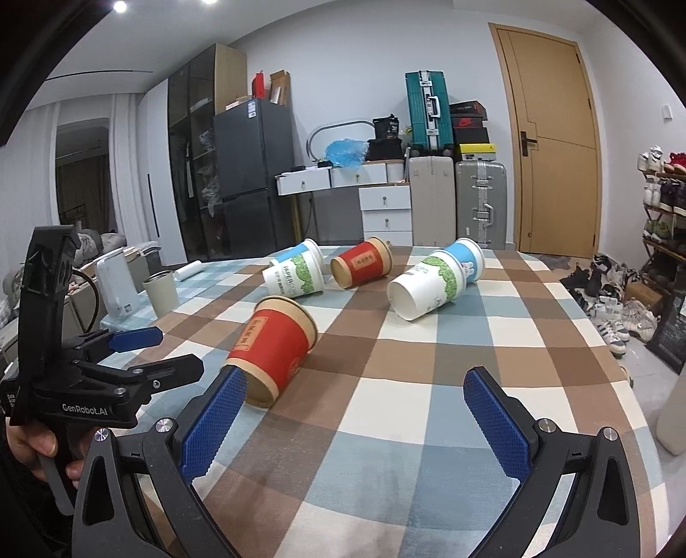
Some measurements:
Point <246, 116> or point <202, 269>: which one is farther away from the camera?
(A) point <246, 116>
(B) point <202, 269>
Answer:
(A) point <246, 116>
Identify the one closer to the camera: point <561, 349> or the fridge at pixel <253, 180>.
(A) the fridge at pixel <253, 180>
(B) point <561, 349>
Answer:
(B) point <561, 349>
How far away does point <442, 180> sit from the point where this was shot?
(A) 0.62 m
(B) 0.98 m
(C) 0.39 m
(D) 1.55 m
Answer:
(D) 1.55 m
